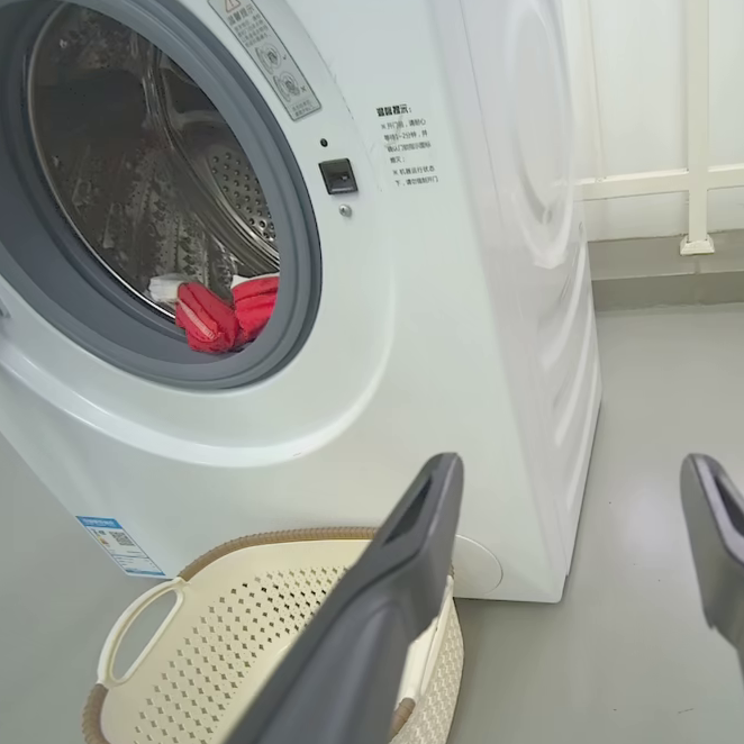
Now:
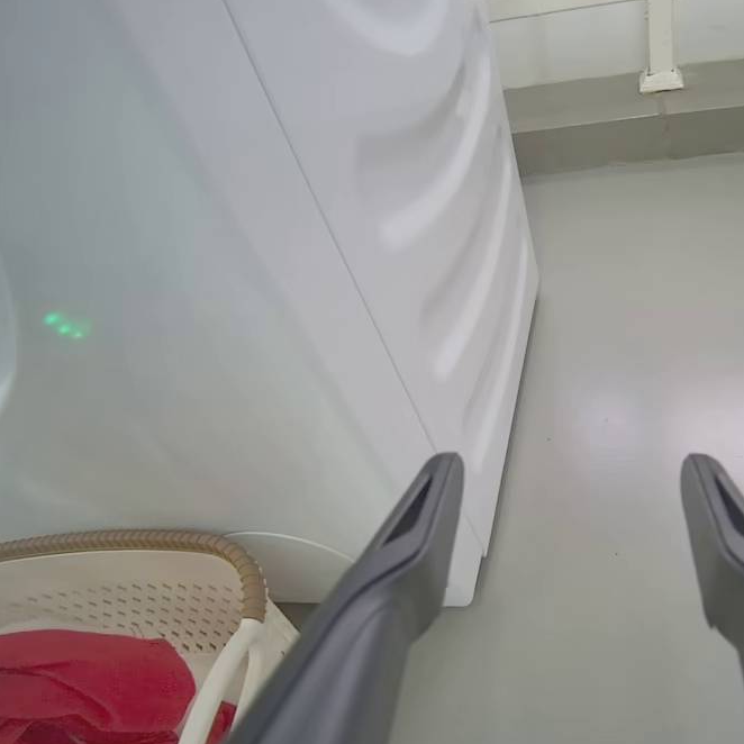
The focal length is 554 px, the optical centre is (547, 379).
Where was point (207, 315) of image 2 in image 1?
[475, 395]
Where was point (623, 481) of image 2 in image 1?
[665, 533]
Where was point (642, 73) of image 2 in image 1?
[682, 239]
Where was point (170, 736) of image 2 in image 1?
hidden
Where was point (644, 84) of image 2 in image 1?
[684, 249]
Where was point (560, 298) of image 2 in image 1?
[618, 404]
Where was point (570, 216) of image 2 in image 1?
[626, 343]
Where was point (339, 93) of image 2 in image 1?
[533, 292]
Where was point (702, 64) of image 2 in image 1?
[730, 231]
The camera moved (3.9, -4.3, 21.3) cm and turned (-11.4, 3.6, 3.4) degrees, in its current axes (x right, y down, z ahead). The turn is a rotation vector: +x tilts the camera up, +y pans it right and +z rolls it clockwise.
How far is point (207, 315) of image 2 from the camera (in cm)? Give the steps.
Same point in image 1: (475, 395)
Lens distortion: small
With the camera's turn undone = (475, 395) rotated by (11.4, -3.6, -3.4) degrees = (436, 289)
Shift in x = 436 − 207 = 229 px
Pixels from centre = 436 − 547 = -111 px
Depth = (focal length × move right − pixels from centre × move ahead) / shift = (554 × 3.9 − (-111) × 21.3) / 229 = (2160.6 − (-2364.3)) / 229 = 4524.9 / 229 = 19.8 cm
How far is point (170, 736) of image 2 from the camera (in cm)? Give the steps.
Same point in image 1: hidden, so can't triangulate
Depth ≈ 31.1 cm
